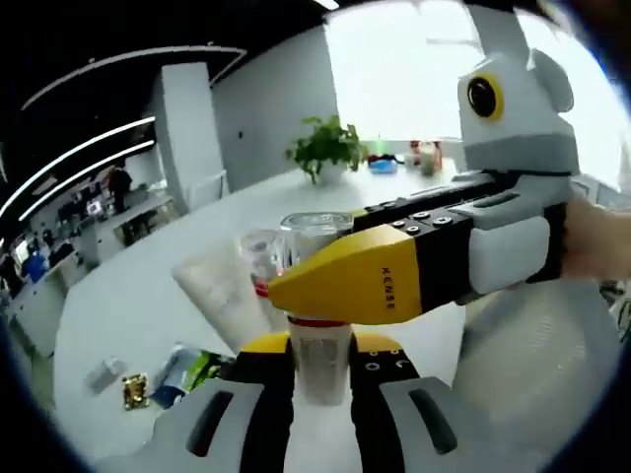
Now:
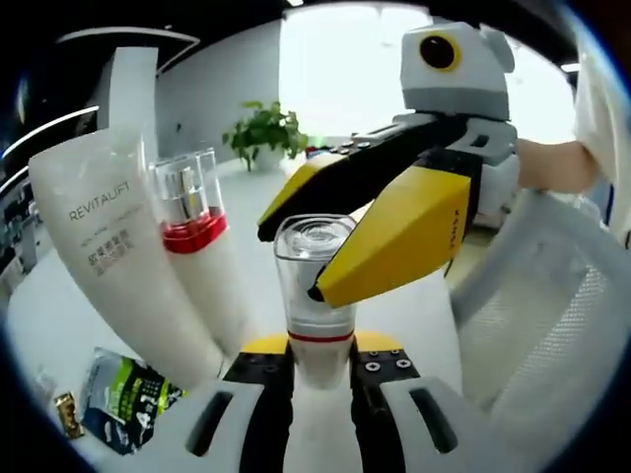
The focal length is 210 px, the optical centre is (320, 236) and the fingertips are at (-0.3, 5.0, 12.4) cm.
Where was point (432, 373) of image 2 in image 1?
[432, 375]
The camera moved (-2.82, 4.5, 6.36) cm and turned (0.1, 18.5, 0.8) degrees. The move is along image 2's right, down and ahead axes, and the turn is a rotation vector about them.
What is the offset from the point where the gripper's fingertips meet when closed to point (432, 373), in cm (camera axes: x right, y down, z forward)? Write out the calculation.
Same point in image 1: (432, 375)
Lens distortion: too large to triangulate
Depth ≈ 13.2 cm
Right of the camera ≈ 9.7 cm
Down from the camera ≈ 11.9 cm
Offset = (right, down, depth) − fingertips = (9.7, 11.9, 13.2) − (-0.3, 5.0, 12.4) = (10.0, 6.9, 0.8) cm
If I closed now, would that point be between the fingertips? no
